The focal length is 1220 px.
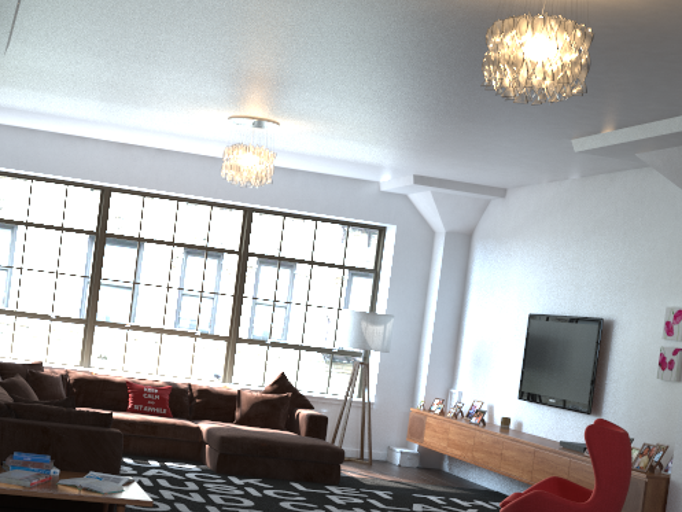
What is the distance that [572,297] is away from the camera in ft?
36.3

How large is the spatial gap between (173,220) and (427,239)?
2781 millimetres

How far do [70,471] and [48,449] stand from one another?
0.20 meters

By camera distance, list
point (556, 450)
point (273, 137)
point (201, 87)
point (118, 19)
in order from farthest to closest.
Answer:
point (273, 137) → point (556, 450) → point (201, 87) → point (118, 19)

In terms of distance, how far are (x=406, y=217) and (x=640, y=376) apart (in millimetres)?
4155

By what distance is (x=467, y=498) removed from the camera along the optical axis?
35.9 feet

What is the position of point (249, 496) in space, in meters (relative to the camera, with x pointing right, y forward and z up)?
(-0.71, 9.30, -1.86)

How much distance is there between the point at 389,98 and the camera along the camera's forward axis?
8497 millimetres

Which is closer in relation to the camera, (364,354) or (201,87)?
(201,87)

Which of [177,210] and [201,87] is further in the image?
[177,210]

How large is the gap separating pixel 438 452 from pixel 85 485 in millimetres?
6813

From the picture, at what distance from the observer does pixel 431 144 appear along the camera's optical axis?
1034cm

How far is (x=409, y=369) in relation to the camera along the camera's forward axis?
13421 millimetres

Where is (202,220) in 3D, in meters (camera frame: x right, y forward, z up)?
(-1.50, 13.10, 0.39)

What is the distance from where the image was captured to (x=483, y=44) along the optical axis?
264 inches

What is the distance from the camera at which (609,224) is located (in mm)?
10673

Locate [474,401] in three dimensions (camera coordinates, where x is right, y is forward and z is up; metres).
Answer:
(1.33, 12.37, -1.47)

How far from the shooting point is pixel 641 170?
10335 millimetres

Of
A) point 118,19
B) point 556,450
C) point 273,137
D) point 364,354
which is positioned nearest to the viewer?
point 118,19

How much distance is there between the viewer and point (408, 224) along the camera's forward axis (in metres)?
13.4

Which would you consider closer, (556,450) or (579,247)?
(556,450)

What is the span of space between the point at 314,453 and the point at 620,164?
3513 millimetres

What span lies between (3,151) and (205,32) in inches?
222
